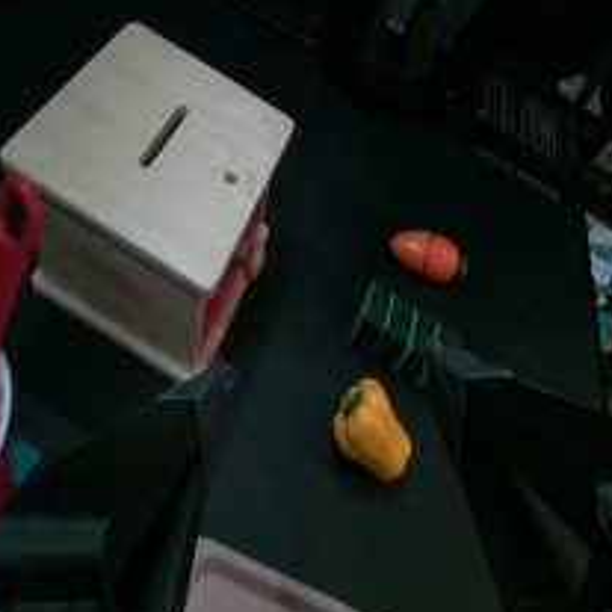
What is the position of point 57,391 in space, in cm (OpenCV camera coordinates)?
(-19.0, 4.9, 35.3)

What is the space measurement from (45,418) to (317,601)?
0.223 metres

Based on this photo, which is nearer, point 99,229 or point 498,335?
point 99,229

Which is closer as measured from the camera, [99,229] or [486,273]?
[99,229]

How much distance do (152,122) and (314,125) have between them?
0.261m

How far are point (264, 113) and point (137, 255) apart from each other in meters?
0.147

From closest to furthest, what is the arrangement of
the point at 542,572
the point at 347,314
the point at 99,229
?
1. the point at 542,572
2. the point at 99,229
3. the point at 347,314

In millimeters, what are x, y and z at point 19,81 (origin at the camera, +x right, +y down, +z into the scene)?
(-296, -174, 473)

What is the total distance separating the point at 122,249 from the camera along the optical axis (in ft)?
1.024

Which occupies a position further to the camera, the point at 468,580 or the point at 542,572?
the point at 468,580

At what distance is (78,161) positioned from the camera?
0.316m

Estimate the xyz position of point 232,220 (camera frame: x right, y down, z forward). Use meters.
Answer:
(-0.053, -0.046, 0.332)

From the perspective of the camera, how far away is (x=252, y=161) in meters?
0.362

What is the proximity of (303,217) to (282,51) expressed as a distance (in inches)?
8.74

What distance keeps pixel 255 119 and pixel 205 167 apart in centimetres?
6.2

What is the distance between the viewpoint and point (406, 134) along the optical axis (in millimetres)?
611

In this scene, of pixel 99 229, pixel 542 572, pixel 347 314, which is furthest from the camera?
pixel 347 314

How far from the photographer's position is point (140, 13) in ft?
1.880

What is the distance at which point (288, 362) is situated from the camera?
41.6cm

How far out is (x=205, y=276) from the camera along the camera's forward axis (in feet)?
1.007

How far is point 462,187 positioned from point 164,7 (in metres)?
0.423

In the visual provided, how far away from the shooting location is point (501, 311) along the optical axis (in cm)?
52.5

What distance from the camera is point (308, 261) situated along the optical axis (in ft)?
1.554
